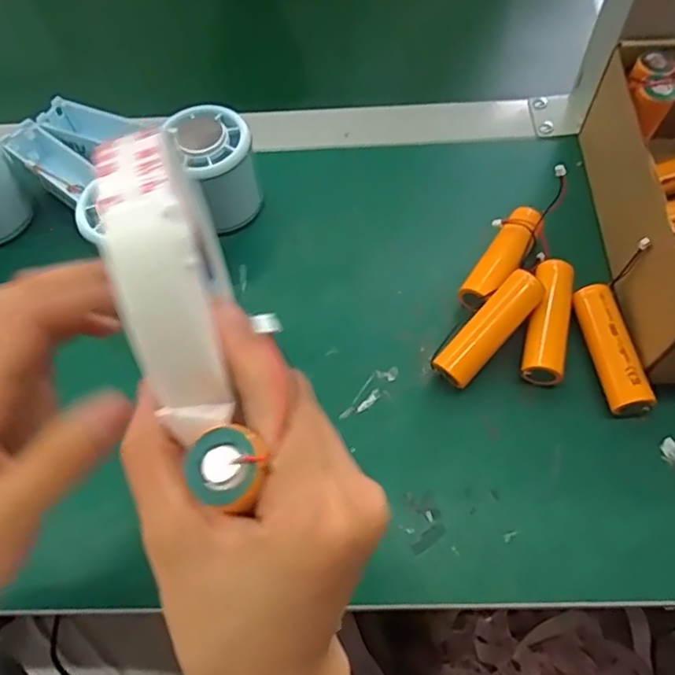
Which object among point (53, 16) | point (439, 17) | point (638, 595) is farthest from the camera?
point (439, 17)

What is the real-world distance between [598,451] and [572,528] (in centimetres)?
4.4

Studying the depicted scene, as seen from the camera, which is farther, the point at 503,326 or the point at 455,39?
the point at 455,39

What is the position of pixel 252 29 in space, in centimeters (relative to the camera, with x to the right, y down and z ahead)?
(-16.7, -60.4, 114.2)

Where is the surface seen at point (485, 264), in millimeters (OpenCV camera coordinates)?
(88, -43, 345)

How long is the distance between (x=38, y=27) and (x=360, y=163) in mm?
757

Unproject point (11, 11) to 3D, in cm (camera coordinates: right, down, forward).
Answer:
(-46.4, -46.4, 82.9)

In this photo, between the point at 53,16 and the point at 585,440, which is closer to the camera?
the point at 585,440

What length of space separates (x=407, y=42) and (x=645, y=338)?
1136 mm

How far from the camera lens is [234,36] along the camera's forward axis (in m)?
1.141

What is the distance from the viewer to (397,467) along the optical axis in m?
0.306

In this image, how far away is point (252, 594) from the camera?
15.2 cm

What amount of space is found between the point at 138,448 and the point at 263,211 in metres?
0.252

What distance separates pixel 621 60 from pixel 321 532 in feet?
1.129

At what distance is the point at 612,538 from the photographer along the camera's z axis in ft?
0.937

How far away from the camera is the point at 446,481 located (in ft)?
0.990

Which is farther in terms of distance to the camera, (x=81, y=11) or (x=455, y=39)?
(x=455, y=39)

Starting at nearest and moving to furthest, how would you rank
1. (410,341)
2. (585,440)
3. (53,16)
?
1. (585,440)
2. (410,341)
3. (53,16)

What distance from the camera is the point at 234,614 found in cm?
15.4

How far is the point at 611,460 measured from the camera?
0.304 meters

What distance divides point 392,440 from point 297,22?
112.2 centimetres

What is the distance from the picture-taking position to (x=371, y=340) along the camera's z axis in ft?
1.131

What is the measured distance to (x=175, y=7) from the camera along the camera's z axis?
98.6 cm
